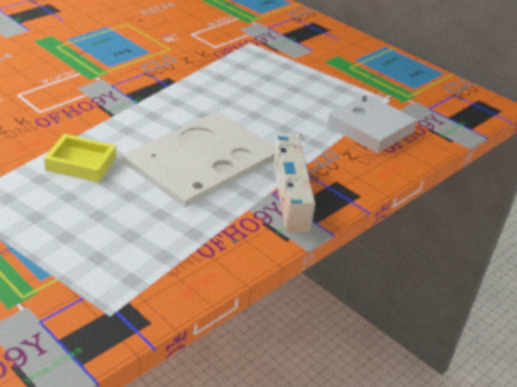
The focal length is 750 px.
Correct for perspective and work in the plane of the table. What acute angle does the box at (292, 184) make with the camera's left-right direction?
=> approx. 85°
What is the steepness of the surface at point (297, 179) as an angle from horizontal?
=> approx. 0°
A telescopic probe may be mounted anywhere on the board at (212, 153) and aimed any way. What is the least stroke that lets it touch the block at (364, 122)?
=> approx. 11.2 cm
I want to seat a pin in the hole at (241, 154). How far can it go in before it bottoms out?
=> approx. 0.5 cm
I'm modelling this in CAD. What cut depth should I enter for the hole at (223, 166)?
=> approx. 0.8 cm
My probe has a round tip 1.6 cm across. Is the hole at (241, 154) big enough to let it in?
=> yes
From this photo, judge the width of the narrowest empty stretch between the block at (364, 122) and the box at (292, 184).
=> approx. 11.1 cm
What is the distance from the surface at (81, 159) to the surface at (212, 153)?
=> approx. 17.3 cm
